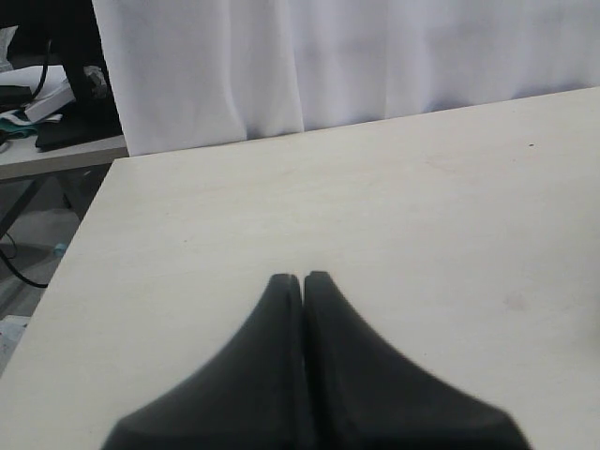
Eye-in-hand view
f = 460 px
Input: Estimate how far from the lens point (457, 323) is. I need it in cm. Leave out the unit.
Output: 35.3
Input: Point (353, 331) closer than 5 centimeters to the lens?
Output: No
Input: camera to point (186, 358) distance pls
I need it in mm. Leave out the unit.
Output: 353
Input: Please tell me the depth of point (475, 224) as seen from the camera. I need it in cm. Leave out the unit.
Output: 45.6
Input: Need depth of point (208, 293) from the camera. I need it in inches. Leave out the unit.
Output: 16.2
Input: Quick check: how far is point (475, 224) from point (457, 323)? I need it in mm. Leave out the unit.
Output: 136
